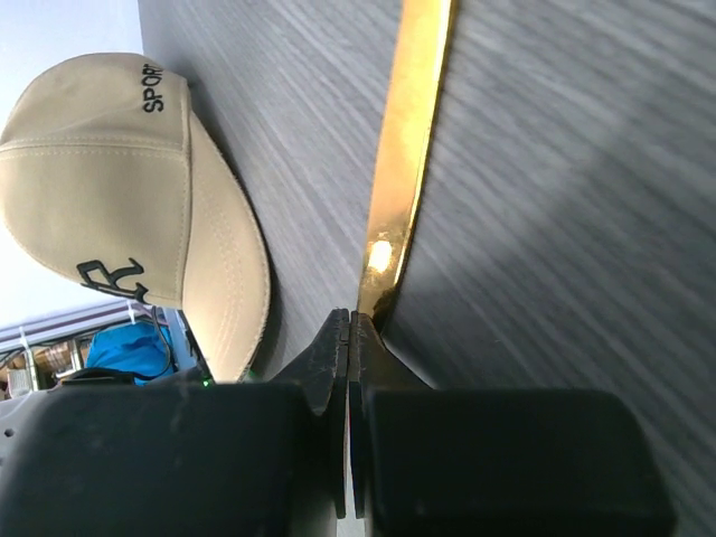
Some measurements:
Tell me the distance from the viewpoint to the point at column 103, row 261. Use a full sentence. The point at column 103, row 261 appears at a camera distance of 25.7 cm.
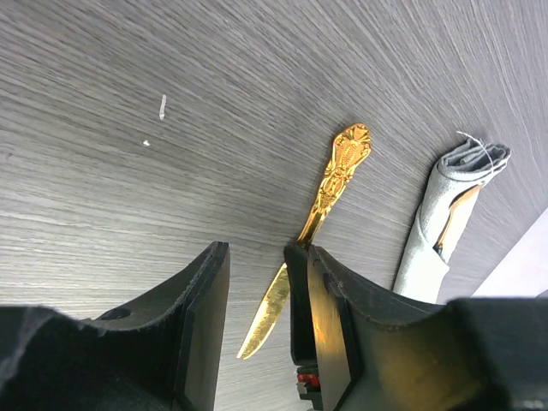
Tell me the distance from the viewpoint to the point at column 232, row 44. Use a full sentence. The point at column 232, row 44 appears at a camera distance of 14.7 cm.
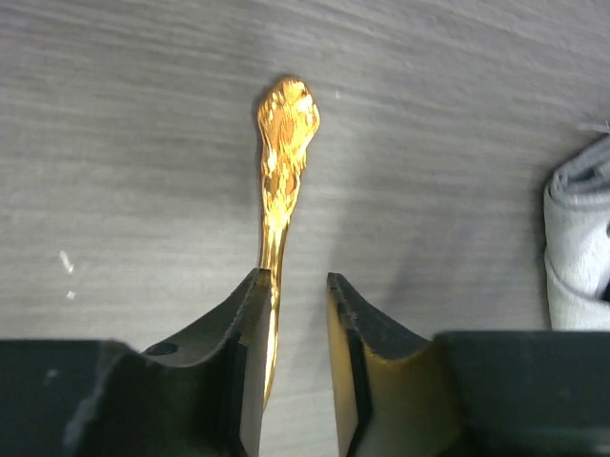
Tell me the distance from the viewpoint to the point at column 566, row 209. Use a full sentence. The point at column 566, row 209 appears at a camera distance of 21.0 cm.
